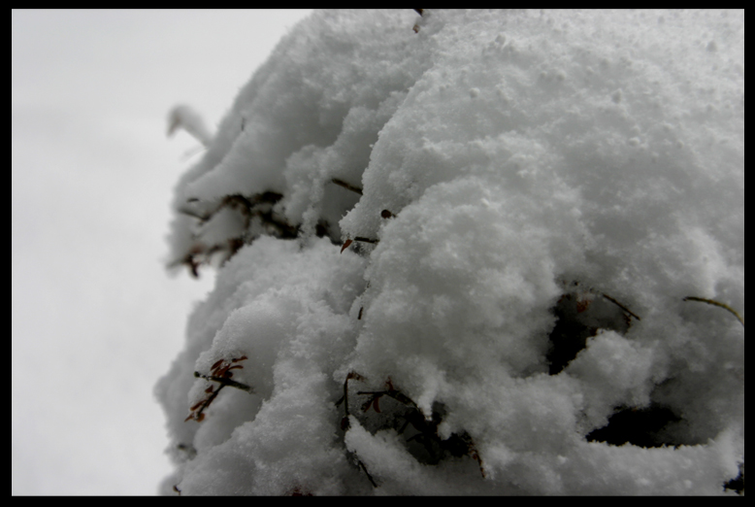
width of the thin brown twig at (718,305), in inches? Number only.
0.1
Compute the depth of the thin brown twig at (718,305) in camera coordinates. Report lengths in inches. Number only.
13.4
